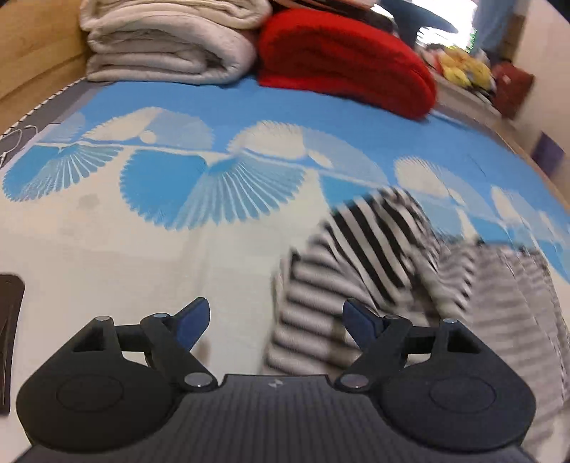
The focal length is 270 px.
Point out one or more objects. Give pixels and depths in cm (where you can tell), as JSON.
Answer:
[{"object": "bed", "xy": [107, 249], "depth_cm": 25.0}, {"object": "rumpled striped garment", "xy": [356, 256]}]

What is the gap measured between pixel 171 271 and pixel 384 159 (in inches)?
17.45

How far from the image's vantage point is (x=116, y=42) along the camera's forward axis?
0.517 m

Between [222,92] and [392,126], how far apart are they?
0.460 m

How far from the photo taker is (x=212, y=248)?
0.905 feet

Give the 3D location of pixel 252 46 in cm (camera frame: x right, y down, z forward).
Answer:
(-7.3, -55.2, 61.2)

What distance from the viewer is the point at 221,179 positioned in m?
0.354

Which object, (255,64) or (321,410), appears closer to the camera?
(321,410)

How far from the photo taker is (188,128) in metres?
0.443

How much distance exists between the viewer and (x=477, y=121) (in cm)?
109.1

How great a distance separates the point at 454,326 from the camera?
0.272ft

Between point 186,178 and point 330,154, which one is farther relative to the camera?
point 330,154

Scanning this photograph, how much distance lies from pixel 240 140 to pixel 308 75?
1.335ft

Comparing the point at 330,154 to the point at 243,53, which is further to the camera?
the point at 243,53

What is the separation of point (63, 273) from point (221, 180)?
0.779 ft

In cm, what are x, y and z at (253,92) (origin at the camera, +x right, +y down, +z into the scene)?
(-6.5, -38.8, 62.4)

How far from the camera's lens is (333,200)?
1.190ft

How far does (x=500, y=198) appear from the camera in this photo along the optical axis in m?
0.510
